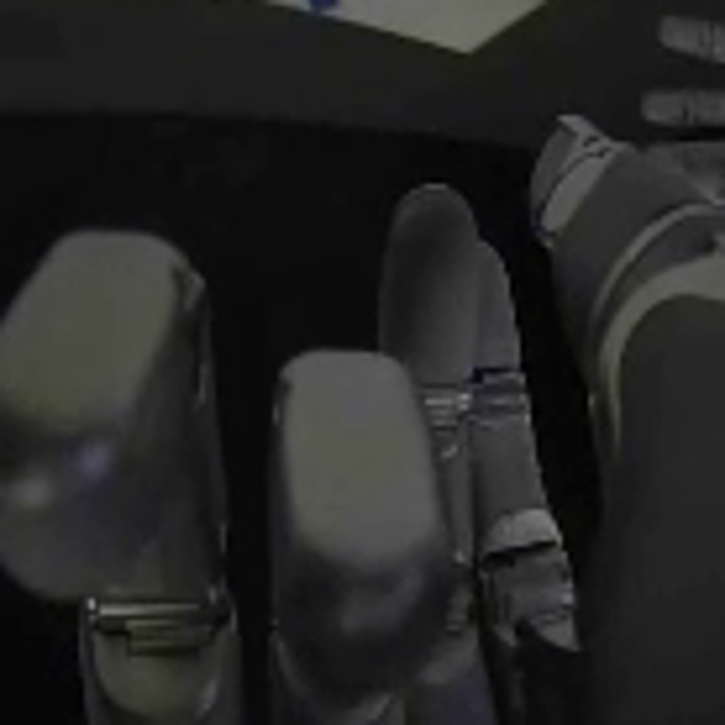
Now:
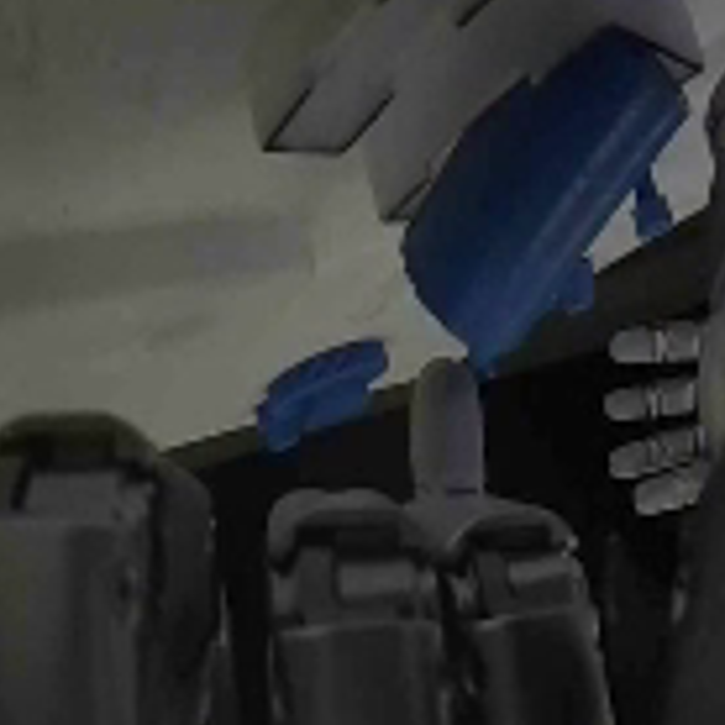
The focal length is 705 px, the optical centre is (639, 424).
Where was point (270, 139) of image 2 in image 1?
out of view
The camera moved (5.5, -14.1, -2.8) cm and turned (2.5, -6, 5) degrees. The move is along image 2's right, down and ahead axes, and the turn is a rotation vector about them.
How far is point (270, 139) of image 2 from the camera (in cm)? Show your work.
In image 1: out of view, so can't triangulate
Depth ≈ 11.1 cm
